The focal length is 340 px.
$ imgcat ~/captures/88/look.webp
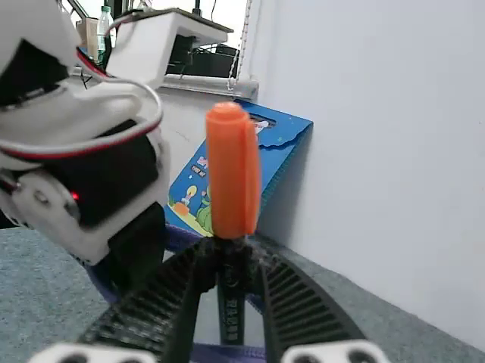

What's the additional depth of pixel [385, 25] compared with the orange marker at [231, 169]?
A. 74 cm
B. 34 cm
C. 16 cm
B.
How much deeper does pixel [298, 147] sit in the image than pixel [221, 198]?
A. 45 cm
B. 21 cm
A.
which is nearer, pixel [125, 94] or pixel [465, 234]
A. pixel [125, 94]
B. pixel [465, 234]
A.
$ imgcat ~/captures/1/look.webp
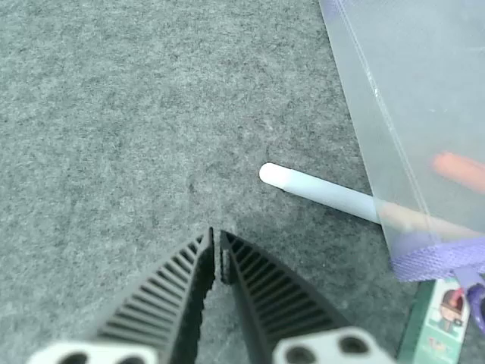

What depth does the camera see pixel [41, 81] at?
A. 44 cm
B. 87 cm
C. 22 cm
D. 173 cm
C.
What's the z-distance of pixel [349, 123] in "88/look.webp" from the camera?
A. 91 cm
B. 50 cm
B.
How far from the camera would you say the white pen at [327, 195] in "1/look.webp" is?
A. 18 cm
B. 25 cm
A.
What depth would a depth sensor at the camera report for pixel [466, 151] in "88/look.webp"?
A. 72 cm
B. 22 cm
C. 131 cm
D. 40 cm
D.
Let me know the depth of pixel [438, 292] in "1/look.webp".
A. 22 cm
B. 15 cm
B.
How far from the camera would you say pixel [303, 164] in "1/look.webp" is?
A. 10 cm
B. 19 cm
B.
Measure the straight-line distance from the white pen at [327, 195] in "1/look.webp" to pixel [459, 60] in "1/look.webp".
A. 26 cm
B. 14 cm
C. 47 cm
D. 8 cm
B.
